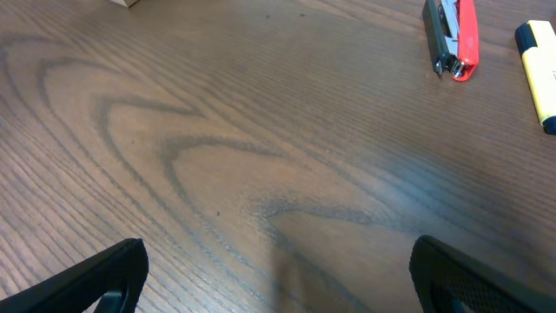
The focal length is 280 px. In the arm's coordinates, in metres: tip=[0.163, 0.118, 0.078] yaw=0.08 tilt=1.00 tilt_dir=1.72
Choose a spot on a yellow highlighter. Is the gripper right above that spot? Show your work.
Yellow highlighter: pixel (535, 37)
Spot straight below the gripper: (291, 292)
Error right in the picture ~ 0.215 m
Error up in the picture ~ 0.193 m
Picture right, in the arm's axes = (cos(yaw), sin(yaw)) = (cos(0.08), sin(0.08)) = (0.997, 0.080)
Picture up, in the arm's axes = (-sin(yaw), cos(yaw)) = (-0.080, 0.997)
Move = error right * picture right + error up * picture up = 0.215 * (0.997, 0.080) + 0.193 * (-0.080, 0.997) = (0.199, 0.210) m
Target = tip + move = (0.163, 0.118) + (0.199, 0.210) = (0.362, 0.328) m
Length of the move = sqrt(0.199**2 + 0.210**2) = 0.289 m
Lined up (within 0.02 m)? 0.289 >= 0.02, so no
